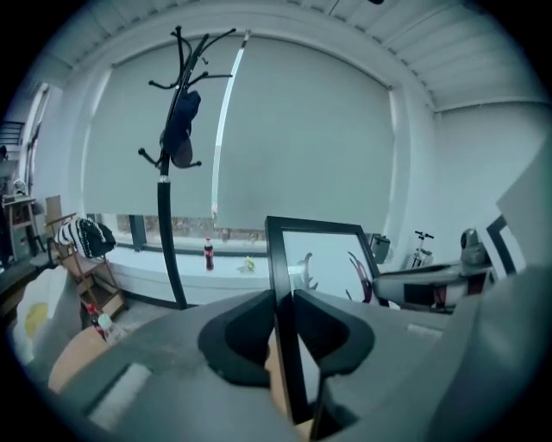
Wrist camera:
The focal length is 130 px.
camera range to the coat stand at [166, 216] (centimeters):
39.7
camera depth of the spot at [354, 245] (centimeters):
14.7
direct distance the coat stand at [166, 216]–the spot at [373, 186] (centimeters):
156.2
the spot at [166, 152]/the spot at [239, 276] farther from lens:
spot at [239, 276]
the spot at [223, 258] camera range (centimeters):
104.9
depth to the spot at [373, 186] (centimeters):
109.8
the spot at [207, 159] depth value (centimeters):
80.0
